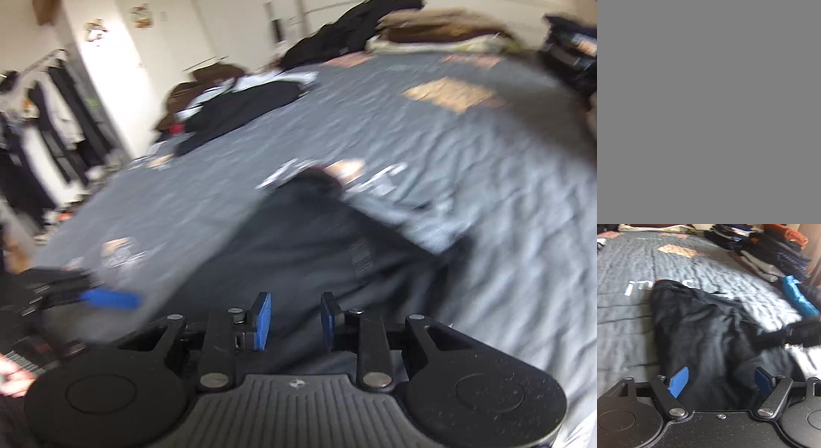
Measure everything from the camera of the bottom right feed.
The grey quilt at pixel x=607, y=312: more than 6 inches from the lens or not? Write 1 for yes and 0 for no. 1
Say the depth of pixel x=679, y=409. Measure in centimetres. 6.4 centimetres
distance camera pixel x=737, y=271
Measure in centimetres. 61.5 centimetres
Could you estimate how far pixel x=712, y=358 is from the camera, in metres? 0.218 metres
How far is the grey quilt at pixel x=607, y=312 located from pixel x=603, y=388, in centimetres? 17.0 centimetres
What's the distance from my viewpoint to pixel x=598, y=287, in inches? 12.1 inches
